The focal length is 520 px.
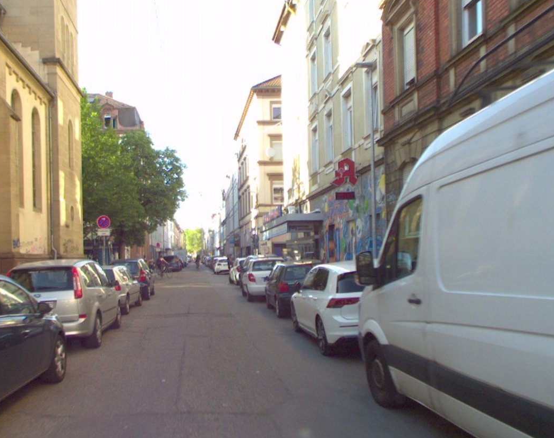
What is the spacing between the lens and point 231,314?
1361 cm

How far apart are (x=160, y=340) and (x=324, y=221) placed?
15.6m

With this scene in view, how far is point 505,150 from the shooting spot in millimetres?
3409

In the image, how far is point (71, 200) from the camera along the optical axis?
24659 mm

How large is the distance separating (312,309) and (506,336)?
5.80 m

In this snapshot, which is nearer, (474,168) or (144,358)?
(474,168)

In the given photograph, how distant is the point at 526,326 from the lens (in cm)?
311

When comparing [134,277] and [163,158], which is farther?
[163,158]

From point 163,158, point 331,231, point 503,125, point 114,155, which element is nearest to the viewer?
point 503,125

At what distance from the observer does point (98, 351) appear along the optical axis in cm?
811

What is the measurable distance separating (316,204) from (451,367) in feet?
70.2

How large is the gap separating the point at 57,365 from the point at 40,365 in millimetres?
602

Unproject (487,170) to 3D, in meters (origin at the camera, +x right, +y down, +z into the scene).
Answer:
(1.30, -0.29, 3.60)

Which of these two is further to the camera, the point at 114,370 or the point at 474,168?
the point at 114,370

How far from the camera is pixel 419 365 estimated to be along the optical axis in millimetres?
4509

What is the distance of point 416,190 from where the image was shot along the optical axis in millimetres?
4567

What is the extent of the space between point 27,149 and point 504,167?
20.0m

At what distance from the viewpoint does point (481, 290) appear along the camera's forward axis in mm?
3547

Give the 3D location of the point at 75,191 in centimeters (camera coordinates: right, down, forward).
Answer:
(-1054, -144, 2553)

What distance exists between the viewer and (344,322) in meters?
7.84

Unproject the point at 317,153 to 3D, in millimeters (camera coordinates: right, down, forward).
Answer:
(1726, -2999, 25643)

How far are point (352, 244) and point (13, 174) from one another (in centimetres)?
1257

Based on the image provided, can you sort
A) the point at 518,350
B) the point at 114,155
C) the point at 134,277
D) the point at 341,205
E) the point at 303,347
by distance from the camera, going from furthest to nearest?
the point at 114,155
the point at 341,205
the point at 134,277
the point at 303,347
the point at 518,350
